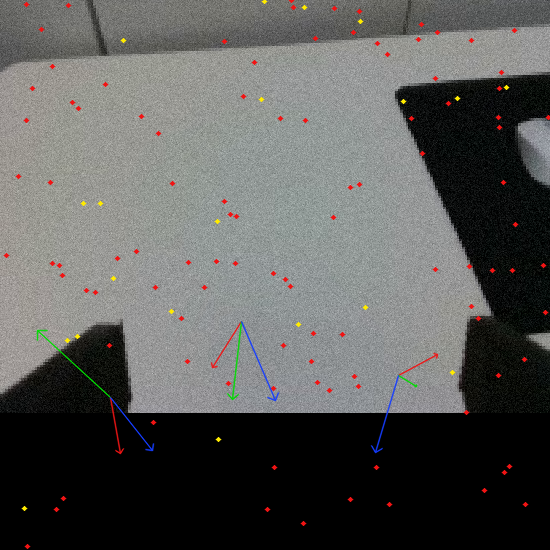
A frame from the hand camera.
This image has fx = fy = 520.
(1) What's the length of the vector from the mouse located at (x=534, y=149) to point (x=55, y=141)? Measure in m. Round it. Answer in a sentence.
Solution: A string stretched from the mouse located at (x=534, y=149) to point (x=55, y=141) would measure 0.43 m.
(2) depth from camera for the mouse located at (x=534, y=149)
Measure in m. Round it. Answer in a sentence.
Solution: From the viewpoint of this photo, the mouse located at (x=534, y=149) is 0.48 m away.
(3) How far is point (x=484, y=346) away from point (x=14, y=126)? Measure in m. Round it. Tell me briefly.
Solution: The estimated distance from point (x=14, y=126) to point (x=484, y=346) is 0.47 m.
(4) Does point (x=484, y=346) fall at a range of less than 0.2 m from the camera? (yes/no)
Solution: Yes
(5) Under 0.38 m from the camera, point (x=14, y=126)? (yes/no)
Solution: No
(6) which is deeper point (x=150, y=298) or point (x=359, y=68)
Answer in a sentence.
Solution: Of point (x=150, y=298) and point (x=359, y=68), the camera is farther from point (x=359, y=68).
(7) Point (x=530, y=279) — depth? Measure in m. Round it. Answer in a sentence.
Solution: From the look of it, point (x=530, y=279) is 0.41 m from the camera.
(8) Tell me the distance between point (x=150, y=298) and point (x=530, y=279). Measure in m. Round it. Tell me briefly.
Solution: As the crow flies, point (x=150, y=298) to point (x=530, y=279) is 0.29 m.
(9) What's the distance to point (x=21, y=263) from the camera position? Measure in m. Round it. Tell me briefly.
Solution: Along the camera's viewing axis, point (x=21, y=263) is 0.39 m out.
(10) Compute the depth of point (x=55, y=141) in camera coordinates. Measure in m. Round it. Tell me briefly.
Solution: The depth of point (x=55, y=141) is 0.47 m.
